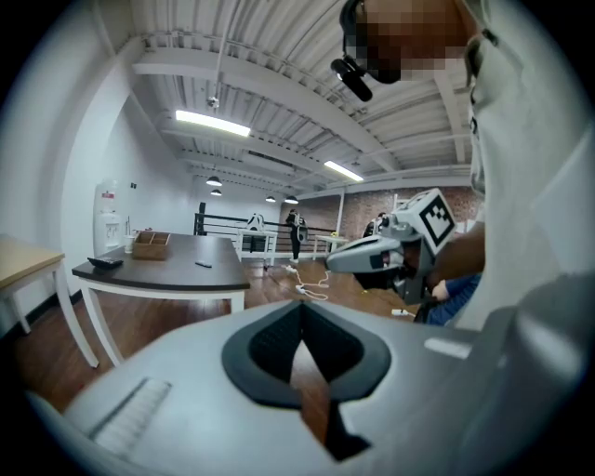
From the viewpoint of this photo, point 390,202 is 2.63 m away.
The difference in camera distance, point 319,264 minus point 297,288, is 1.08 m.
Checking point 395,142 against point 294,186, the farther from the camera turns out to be point 294,186.
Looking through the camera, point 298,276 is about 2.21 m away.
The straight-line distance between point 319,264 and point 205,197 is 3.45 m.
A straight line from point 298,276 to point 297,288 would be 0.39 m long.
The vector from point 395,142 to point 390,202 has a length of 1.38 m.
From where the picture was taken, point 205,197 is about 3.44 m away.
